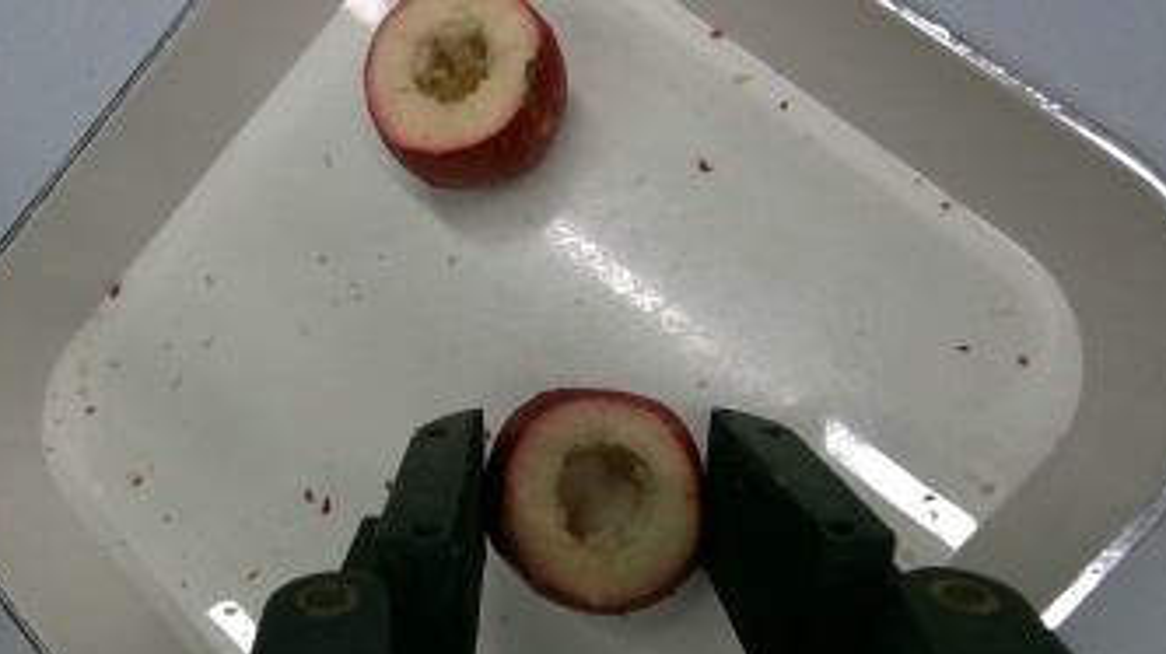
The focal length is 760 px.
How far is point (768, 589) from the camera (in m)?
0.08
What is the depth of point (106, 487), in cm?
13.6
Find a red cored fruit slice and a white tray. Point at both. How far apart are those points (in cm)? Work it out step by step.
Red cored fruit slice: pixel (463, 78), depth ≈ 11.3 cm
White tray: pixel (926, 278), depth ≈ 10.8 cm
Offset in the image plane ≈ 7.3 cm
Depth offset = 11.3 - 10.8 = 0.5 cm
Total distance = sqrt(offset in the image plane^2 + depth offset^2) = sqrt(7.3^2 + 0.5^2) = 7.3 cm
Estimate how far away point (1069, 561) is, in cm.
8.8
